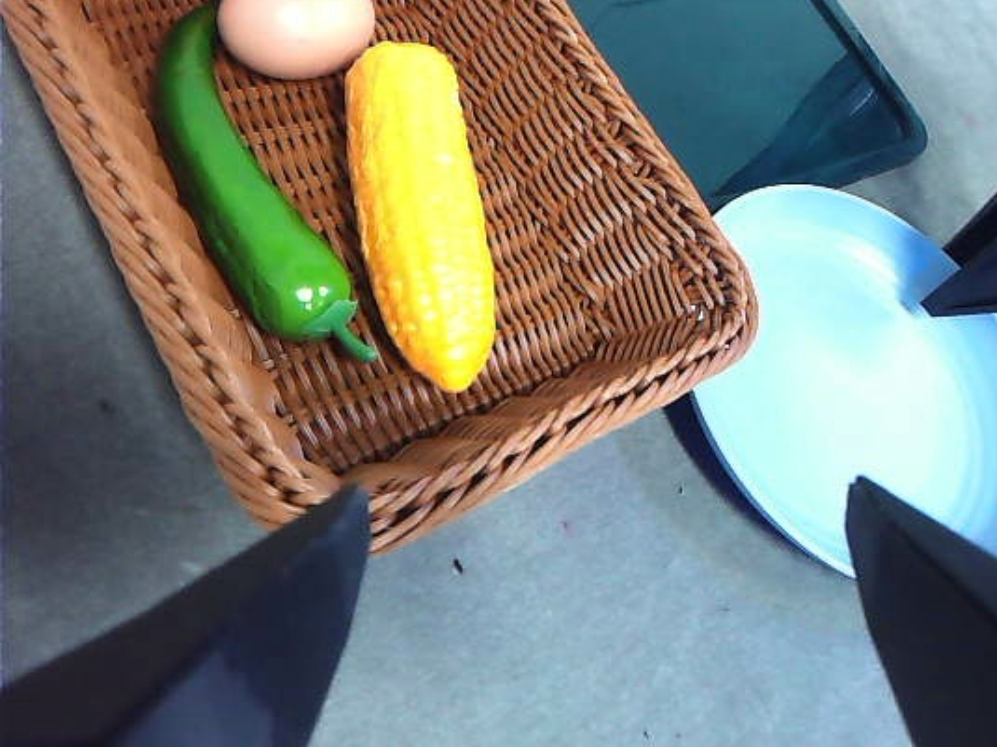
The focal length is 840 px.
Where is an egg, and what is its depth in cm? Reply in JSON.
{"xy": [295, 17], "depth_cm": 31.9}
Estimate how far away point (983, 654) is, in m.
0.09
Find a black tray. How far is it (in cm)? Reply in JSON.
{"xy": [746, 66], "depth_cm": 49.4}
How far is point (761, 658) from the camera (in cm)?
32.2
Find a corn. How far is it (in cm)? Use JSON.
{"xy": [422, 209], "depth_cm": 29.3}
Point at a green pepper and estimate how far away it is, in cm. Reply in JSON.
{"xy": [243, 205], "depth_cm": 27.8}
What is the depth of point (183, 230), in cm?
26.7
